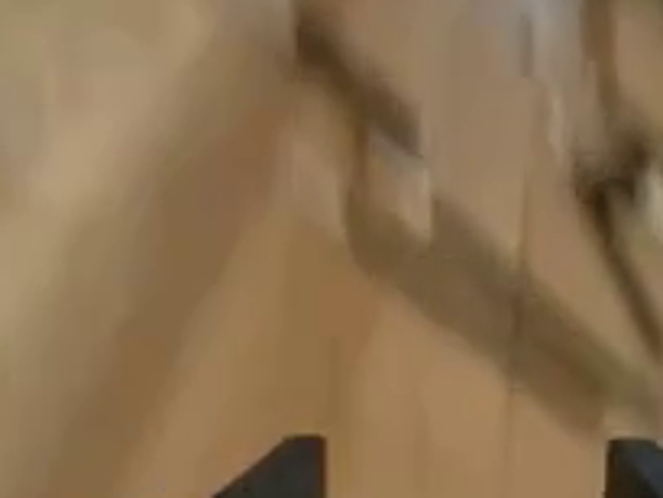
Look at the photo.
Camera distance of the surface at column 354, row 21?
434 mm or so.
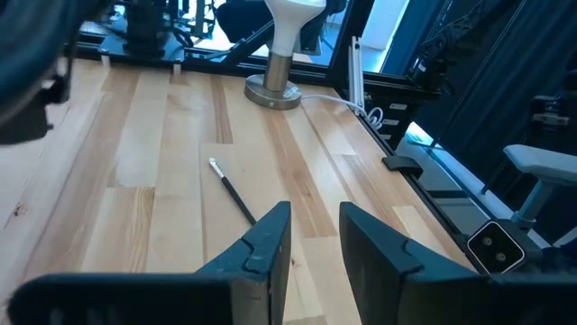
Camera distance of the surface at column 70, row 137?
319 mm or so.
